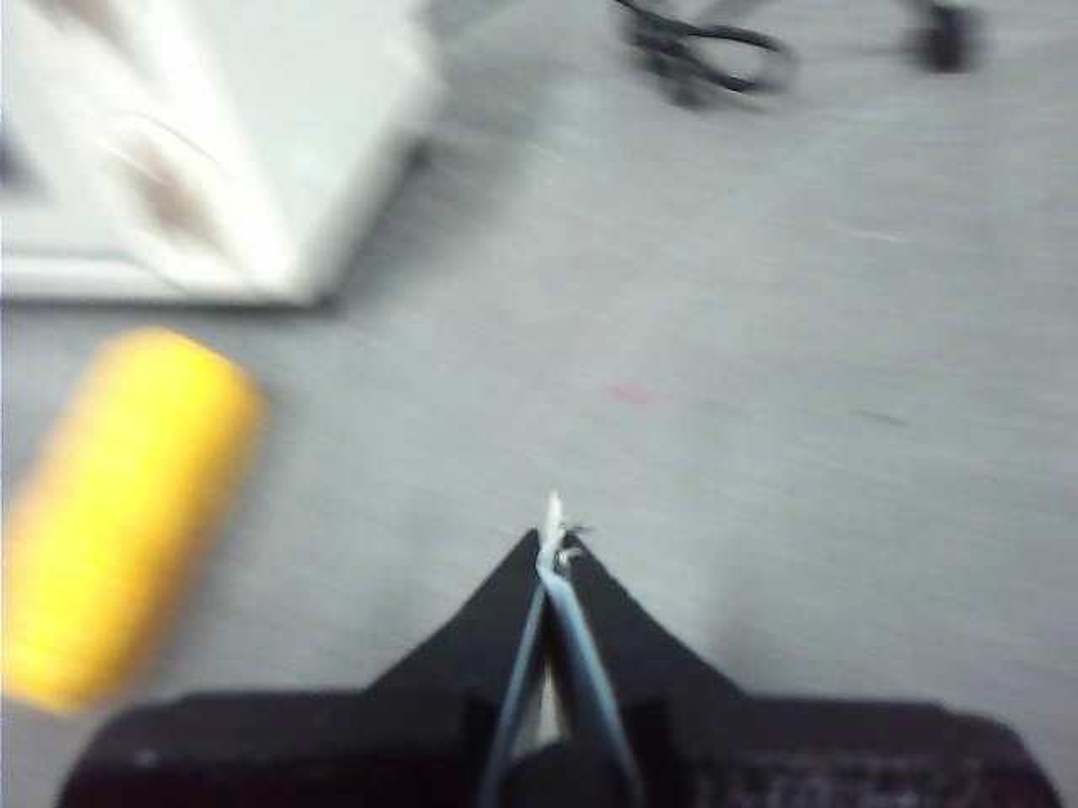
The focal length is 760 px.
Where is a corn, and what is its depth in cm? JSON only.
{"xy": [118, 514], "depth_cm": 23.0}
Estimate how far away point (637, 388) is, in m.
0.293
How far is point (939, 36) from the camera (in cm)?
47.0
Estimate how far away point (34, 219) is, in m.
0.310
